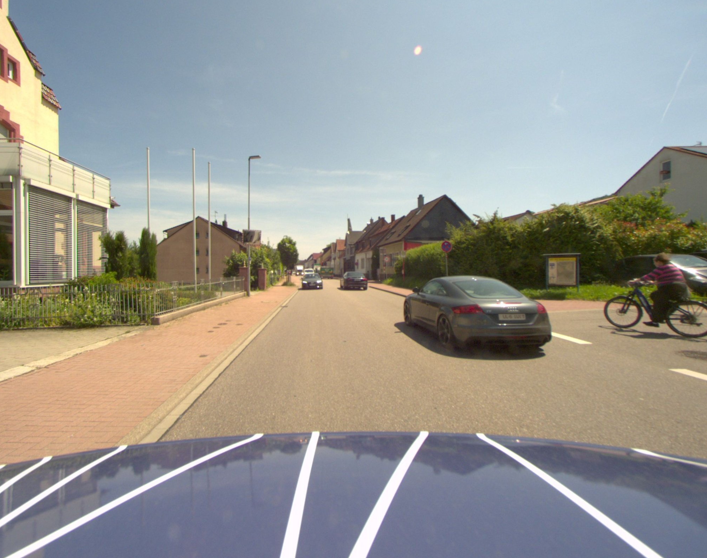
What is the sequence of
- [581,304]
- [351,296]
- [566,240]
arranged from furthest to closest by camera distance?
[351,296], [566,240], [581,304]

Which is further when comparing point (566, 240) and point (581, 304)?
point (566, 240)

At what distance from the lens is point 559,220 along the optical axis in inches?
615

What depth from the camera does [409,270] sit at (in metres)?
28.1

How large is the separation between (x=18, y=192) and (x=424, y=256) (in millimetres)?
21831

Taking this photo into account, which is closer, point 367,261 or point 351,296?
point 351,296

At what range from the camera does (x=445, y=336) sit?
6285 millimetres

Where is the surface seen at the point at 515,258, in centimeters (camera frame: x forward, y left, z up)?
(1633, -762, 101)

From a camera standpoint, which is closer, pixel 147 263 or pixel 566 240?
pixel 147 263

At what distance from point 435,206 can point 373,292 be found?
1667cm

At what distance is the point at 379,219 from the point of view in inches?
2466

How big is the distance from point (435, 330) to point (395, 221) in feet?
153

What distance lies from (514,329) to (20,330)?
12015mm

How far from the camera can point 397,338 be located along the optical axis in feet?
25.6

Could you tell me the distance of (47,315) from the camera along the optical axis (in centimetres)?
815

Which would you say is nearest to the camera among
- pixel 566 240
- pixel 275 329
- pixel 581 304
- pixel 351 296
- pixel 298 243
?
pixel 275 329

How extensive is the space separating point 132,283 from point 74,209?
457 cm

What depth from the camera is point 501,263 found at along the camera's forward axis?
16640 mm

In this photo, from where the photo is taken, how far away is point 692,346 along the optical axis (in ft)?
23.0

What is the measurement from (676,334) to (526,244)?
9.63 m

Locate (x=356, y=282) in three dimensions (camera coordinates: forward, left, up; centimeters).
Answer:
(2407, -10, -26)

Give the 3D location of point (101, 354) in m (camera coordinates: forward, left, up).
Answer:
(5.88, 5.03, -1.50)

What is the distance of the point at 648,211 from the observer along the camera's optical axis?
72.2 feet
